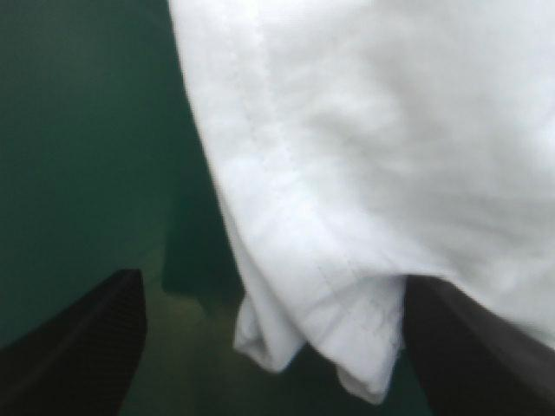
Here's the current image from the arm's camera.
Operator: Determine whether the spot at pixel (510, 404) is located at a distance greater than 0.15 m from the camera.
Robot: no
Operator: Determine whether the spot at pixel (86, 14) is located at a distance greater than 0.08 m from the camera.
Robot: yes
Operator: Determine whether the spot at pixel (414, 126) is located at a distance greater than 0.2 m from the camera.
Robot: no
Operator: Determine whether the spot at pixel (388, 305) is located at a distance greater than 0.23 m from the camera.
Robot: no
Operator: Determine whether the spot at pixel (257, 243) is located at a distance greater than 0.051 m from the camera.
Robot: yes
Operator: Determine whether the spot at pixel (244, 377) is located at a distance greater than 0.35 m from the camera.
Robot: no
